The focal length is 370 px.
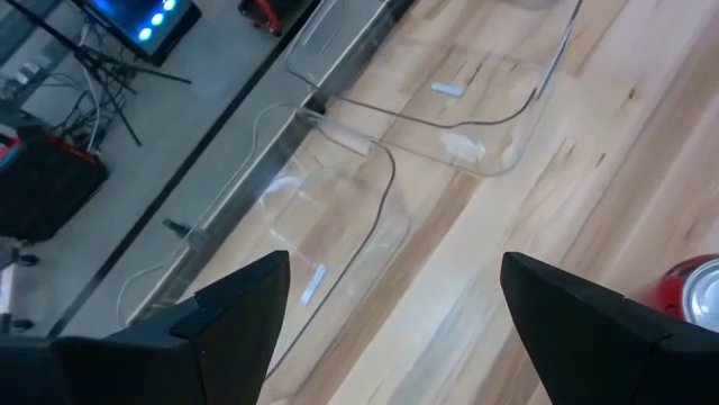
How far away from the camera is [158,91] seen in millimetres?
2193

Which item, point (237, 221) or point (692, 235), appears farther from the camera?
point (237, 221)

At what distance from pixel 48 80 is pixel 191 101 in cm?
114.8

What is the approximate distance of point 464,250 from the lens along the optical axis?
1.150ft

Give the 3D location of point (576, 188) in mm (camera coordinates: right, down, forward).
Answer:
(199, -16, 336)

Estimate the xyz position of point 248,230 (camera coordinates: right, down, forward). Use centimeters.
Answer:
(-14.1, 3.0, 45.1)

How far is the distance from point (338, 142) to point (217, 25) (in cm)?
225.6

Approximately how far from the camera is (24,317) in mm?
1819

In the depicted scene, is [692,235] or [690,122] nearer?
[692,235]

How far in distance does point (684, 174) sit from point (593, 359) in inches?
13.36

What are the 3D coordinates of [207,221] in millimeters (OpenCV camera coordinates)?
(-193, 19, 449)

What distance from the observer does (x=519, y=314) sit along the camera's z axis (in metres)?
0.096

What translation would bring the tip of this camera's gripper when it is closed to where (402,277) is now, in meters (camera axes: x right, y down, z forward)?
(0.029, 0.051, 0.251)

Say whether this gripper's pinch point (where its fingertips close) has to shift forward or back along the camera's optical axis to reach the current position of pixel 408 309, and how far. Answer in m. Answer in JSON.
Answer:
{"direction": "forward", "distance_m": 0.237}

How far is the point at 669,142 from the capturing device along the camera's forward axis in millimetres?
324

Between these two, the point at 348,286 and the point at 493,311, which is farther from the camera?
the point at 348,286

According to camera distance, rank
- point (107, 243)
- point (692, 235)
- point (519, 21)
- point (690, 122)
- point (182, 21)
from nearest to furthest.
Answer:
point (692, 235) → point (690, 122) → point (519, 21) → point (107, 243) → point (182, 21)

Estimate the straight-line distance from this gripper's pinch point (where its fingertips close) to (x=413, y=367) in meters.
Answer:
0.252

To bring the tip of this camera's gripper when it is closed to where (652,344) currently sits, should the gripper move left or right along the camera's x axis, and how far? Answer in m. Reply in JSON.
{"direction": "right", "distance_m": 0.036}

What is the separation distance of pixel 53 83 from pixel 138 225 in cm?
140.1

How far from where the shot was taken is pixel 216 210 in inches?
17.79

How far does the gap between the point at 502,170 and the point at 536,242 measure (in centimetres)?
8.0

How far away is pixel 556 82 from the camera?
1.266 feet

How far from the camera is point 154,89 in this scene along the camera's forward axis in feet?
7.257

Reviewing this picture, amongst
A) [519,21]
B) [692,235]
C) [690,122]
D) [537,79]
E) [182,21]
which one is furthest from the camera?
[182,21]

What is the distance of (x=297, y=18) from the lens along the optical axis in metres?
1.984

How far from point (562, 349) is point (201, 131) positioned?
2083mm
